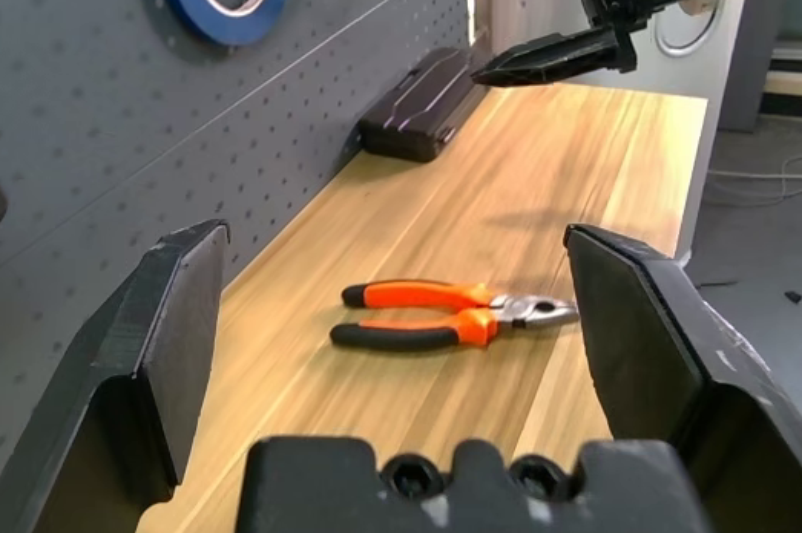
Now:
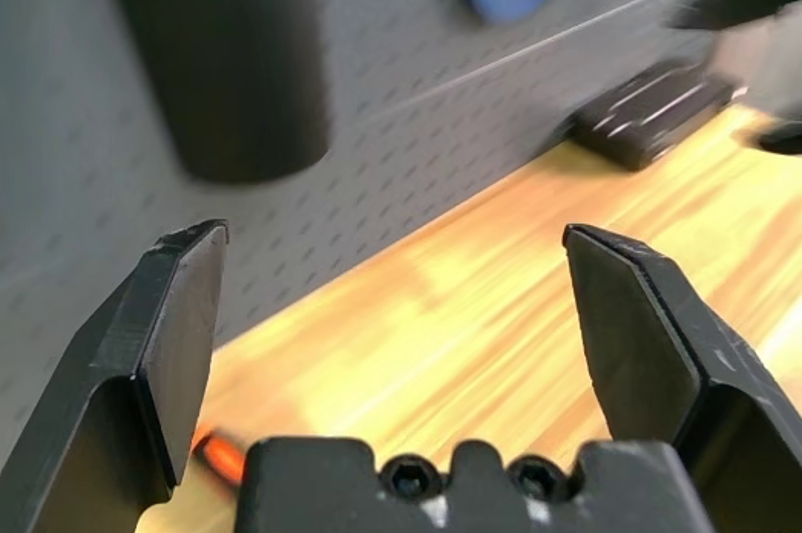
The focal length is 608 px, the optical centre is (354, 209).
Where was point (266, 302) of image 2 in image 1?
hidden
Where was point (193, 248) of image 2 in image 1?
on the gripper
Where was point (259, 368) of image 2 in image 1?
hidden
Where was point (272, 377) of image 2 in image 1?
hidden
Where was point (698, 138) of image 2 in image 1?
[480, 113]
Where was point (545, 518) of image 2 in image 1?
on the gripper
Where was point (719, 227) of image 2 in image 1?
[517, 187]
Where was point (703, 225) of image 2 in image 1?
[502, 190]
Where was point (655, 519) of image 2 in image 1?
on the gripper
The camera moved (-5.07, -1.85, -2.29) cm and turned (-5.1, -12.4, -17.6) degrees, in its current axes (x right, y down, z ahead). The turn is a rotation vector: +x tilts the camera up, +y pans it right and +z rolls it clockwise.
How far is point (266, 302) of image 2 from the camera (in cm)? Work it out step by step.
Same point in image 1: hidden, so can't triangulate
Depth by eye ~ 41.3 cm
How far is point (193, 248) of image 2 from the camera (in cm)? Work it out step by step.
Same point in image 1: it moves with the camera, so can't triangulate
Depth by eye ~ 10.8 cm
